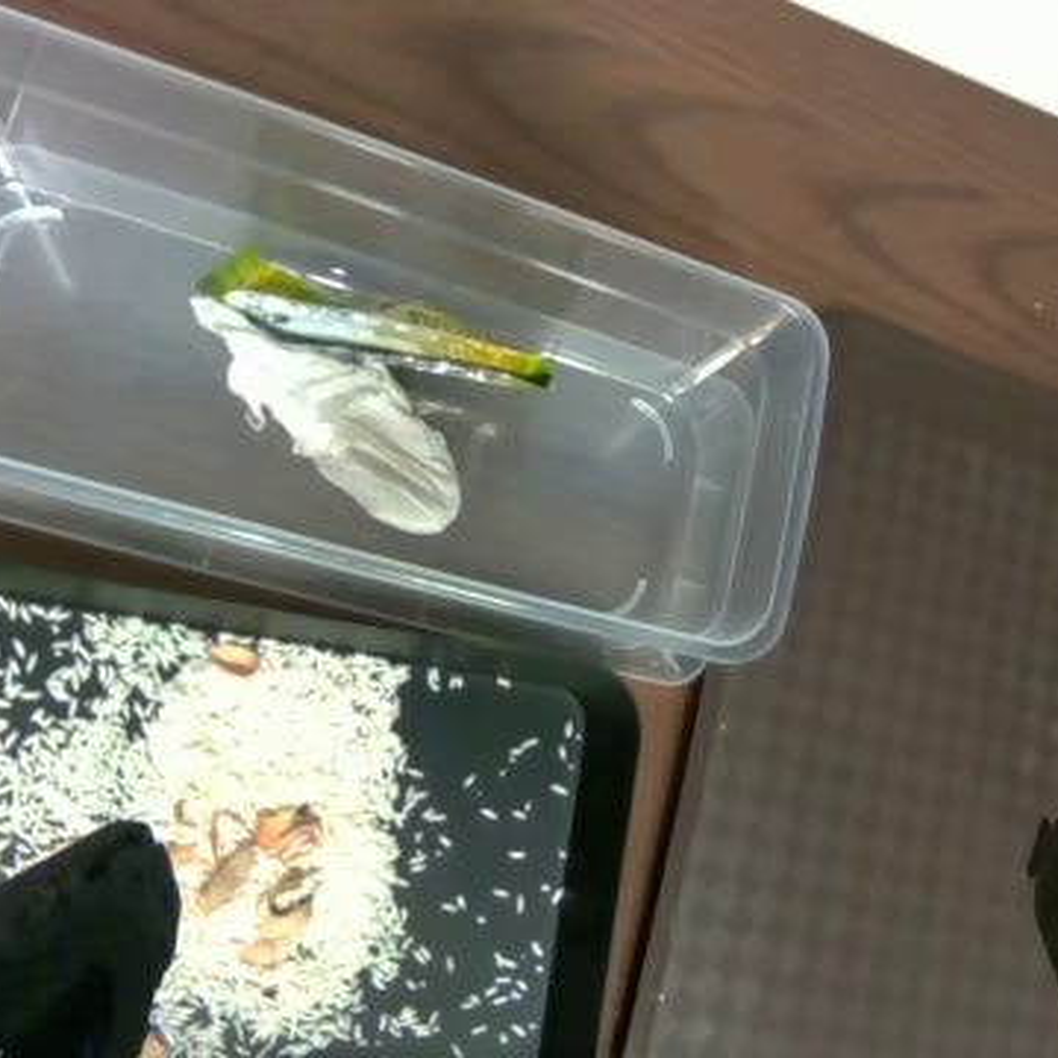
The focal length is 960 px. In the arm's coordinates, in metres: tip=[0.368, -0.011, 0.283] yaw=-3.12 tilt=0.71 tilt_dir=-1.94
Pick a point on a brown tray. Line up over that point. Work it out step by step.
Brown tray: pixel (1009, 677)
Spot straight below the gripper: (354, 754)
Error right in the image ≈ 0.304 m
Error up in the image ≈ 0.034 m
Image right, in the arm's axes = (cos(yaw), sin(yaw)) = (cos(-3.12), sin(-3.12)) = (-1.000, -0.022)
Image up, in the arm's axes = (-sin(yaw), cos(yaw)) = (0.022, -1.000)
Move = error right * image right + error up * image up = 0.304 * (-1.000, -0.022) + 0.034 * (0.022, -1.000) = (-0.303, -0.041) m
Target = tip + move = (0.368, -0.011) + (-0.303, -0.041) = (0.065, -0.052) m
Distance to move = sqrt((-0.303)^2 + (-0.041)^2) = 0.306 m
Lined up to begin with (within 0.02 m)? 0.306 >= 0.02, so no
